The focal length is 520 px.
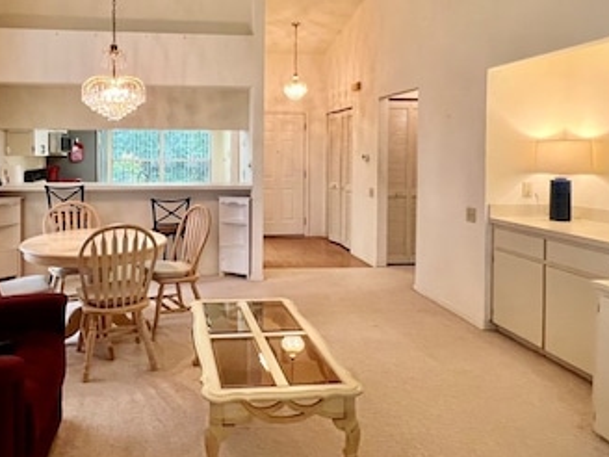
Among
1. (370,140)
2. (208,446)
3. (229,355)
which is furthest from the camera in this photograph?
(370,140)

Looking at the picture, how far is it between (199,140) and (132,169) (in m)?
1.05

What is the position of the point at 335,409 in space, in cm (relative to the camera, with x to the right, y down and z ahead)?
(9, 68, 216)

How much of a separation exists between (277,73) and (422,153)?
3790 mm

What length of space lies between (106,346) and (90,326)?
42 centimetres

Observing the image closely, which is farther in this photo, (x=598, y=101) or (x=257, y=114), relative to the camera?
(x=257, y=114)

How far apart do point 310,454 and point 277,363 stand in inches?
16.9

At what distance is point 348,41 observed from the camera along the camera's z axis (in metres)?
7.09

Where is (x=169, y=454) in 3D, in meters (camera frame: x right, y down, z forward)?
(-0.63, 1.00, 2.41)

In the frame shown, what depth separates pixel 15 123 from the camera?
213 inches

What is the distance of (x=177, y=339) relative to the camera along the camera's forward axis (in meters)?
3.80

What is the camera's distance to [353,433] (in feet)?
7.24

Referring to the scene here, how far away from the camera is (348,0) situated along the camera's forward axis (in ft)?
21.3

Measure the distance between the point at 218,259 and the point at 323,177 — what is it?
10.7ft

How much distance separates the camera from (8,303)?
2.40 meters

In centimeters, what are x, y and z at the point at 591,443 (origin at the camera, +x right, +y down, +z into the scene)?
(130, 97, 287)

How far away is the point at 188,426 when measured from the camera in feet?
8.73

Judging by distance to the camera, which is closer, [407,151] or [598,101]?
[598,101]

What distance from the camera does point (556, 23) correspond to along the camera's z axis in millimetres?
3472

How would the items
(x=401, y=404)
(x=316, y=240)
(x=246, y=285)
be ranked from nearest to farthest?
(x=401, y=404) → (x=246, y=285) → (x=316, y=240)

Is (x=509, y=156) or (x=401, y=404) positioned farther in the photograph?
(x=509, y=156)

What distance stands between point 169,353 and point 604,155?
10.9 ft

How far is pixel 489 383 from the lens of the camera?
11.3 ft
